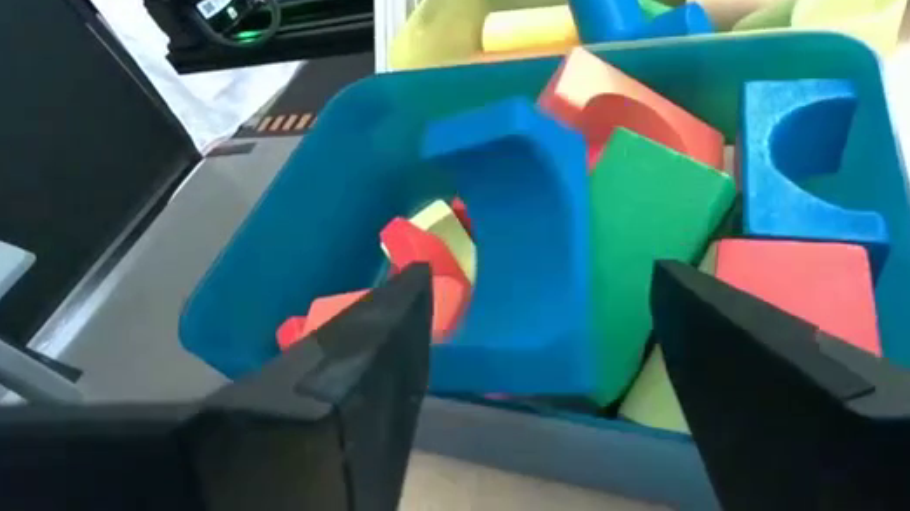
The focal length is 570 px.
What side-to-side motion aligns the claw with the green block at column 661, row 197?
=> Close to 1.3 in to the right.
From the wrist camera's point of view, how high or low is the green block at column 661, row 197 relative to the gripper's aim?
=> 0.3 in up in the tool frame.
Along the gripper's pointing direction, would the blue arch block at column 795, row 112 lie beyond a 5 in advance? Yes or no?
=> no
So is the blue arch block at column 795, row 112 left of the fingers, or right of them?
=> I'd say right.
Tell me which way, left or right, the TCP should go for the red block at column 808, row 276.
=> Right, as far as I can tell.
Say the depth of the green block at column 661, row 197.
=> It's roughly 5.4 in from the lens.
Gripper-frame vertical error to the blue arch block at column 795, row 112?
=> Target offset 0.9 in up.
